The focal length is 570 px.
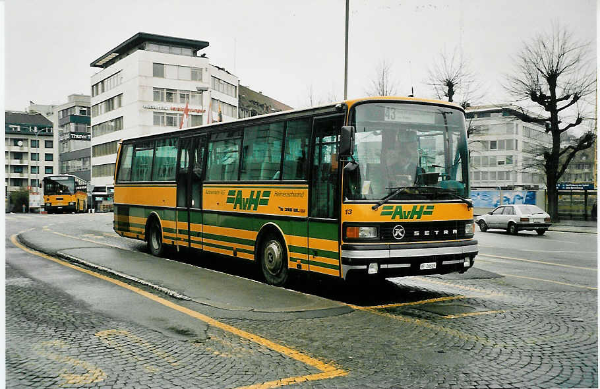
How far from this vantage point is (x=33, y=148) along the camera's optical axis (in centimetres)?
890

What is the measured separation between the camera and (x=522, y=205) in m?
27.5

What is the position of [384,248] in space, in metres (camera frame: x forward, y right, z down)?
(8.12, 1.20, 0.77)

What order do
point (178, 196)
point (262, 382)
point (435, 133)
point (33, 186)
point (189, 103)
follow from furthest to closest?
1. point (189, 103)
2. point (178, 196)
3. point (33, 186)
4. point (435, 133)
5. point (262, 382)

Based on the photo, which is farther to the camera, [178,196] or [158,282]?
[178,196]

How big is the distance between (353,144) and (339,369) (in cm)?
379

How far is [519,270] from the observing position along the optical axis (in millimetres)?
12422

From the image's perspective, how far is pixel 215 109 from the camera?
60844 millimetres

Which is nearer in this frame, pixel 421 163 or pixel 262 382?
pixel 262 382

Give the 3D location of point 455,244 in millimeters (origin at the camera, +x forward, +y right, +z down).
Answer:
(8758, 2375, 758)

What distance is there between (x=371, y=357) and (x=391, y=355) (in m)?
0.21

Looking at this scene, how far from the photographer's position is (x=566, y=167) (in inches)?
1239

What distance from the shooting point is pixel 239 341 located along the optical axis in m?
6.25

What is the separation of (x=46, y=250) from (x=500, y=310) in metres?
11.4

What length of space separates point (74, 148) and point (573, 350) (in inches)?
702

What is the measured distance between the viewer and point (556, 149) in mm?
31703

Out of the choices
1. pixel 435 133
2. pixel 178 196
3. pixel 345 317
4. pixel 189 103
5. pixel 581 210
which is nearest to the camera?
pixel 345 317

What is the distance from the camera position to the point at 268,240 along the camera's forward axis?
10.3 meters

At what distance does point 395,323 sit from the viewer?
7.11 metres

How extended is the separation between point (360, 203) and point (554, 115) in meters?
23.5

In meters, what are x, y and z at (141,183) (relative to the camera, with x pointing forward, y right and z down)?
(15.13, -4.17, -0.29)

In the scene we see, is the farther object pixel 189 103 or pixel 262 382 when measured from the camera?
pixel 189 103

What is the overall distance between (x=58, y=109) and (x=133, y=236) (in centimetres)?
596
